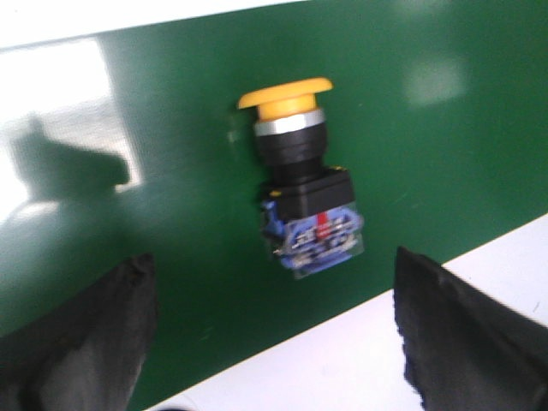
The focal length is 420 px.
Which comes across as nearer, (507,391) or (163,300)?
(507,391)

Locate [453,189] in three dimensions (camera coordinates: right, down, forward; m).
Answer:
(0.100, 0.001, 0.237)

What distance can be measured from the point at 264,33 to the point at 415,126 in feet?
0.309

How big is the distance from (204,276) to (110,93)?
8.0cm

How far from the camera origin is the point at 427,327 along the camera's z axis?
0.322ft

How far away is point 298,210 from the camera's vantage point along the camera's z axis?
0.538 feet

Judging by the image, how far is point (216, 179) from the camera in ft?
0.571

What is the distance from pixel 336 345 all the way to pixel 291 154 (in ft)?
0.476

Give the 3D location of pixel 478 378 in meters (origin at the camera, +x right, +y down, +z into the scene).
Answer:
(0.037, 0.034, 0.077)

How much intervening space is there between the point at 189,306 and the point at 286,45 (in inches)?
4.59

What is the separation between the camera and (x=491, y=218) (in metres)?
0.254

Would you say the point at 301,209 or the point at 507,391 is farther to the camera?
the point at 301,209

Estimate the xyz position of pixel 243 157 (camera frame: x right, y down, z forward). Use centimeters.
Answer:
(-1.3, -1.3, 17.8)

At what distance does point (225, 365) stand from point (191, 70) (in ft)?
0.409

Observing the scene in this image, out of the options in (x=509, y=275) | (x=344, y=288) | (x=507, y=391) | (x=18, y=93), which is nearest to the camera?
(x=507, y=391)

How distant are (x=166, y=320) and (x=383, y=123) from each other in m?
0.135

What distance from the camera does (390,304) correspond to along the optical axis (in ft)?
0.894

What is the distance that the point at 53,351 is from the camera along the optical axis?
6.6cm

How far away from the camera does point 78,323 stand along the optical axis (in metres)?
0.076

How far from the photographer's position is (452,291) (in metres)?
0.090

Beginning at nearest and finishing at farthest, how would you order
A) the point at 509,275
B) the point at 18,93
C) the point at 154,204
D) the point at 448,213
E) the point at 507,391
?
the point at 507,391 → the point at 18,93 → the point at 154,204 → the point at 448,213 → the point at 509,275

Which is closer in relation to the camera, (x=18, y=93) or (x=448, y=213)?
(x=18, y=93)

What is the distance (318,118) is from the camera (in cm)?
16.3
